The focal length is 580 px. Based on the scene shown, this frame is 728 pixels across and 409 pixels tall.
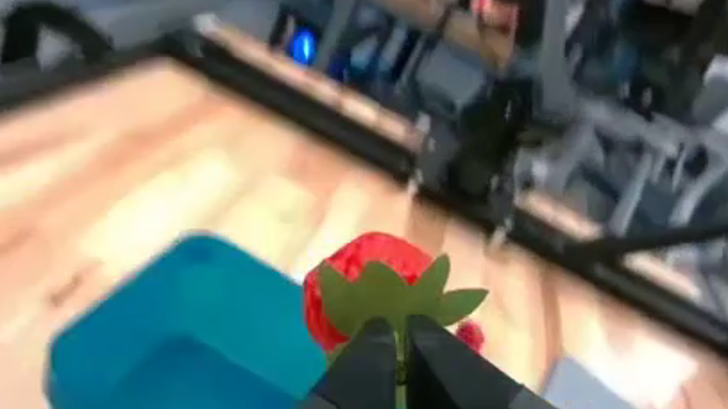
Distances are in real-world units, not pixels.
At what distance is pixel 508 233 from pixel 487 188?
0.055 m

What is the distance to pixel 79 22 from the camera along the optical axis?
1.690ft

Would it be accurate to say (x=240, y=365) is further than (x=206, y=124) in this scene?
No

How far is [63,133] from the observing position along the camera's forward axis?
443 mm

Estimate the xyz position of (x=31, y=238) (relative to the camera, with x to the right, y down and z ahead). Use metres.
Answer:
(-0.202, 0.021, 0.341)

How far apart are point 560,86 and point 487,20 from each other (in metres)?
1.324

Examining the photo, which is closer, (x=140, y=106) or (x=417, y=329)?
(x=417, y=329)

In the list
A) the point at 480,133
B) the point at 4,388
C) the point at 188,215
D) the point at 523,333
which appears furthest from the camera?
the point at 480,133

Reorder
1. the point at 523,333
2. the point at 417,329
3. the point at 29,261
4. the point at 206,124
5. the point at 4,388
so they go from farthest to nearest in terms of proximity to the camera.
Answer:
1. the point at 206,124
2. the point at 523,333
3. the point at 29,261
4. the point at 4,388
5. the point at 417,329

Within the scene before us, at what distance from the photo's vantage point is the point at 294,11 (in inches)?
97.44

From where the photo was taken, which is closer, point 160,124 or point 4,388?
point 4,388

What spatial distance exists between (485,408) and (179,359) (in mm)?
281

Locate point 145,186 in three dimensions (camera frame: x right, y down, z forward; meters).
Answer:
(-0.166, -0.013, 0.435)

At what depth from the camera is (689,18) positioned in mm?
394

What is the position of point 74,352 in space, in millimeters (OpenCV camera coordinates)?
(-117, 60, 225)

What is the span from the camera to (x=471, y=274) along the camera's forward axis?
549 mm

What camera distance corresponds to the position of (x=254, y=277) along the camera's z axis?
0.314 metres

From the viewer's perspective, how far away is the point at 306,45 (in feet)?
7.858

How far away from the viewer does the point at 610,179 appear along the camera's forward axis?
2231 mm

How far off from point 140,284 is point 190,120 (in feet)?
1.018

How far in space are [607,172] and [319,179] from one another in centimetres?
193.1

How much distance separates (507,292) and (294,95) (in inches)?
12.89

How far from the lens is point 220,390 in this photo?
1.025ft
